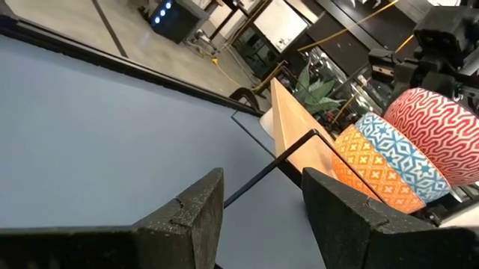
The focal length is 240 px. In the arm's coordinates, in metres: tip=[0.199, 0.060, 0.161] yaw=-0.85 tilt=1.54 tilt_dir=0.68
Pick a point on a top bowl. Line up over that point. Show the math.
Top bowl: at (438, 124)
Going straight down, the gripper lands: below the image
Offset right in the image: about 0.146 m
Offset up in the image: about 0.133 m
Image right, in the arm's axes = (cos(yaw), sin(yaw)) = (cos(-0.85), sin(-0.85)) = (0.660, -0.751)
Image up, in the arm's axes = (-sin(yaw), cos(yaw)) = (0.751, 0.660)
Move = offset right * image right + offset up * image up = 0.146 * (0.660, -0.751) + 0.133 * (0.751, 0.660) = (0.196, -0.022) m
Target = tip + move = (0.199, 0.060) + (0.196, -0.022) = (0.395, 0.038) m
Length of the move = sqrt(0.196^2 + (-0.022)^2) = 0.197 m
Lined up already (within 0.02 m)? 0.197 >= 0.02, so no
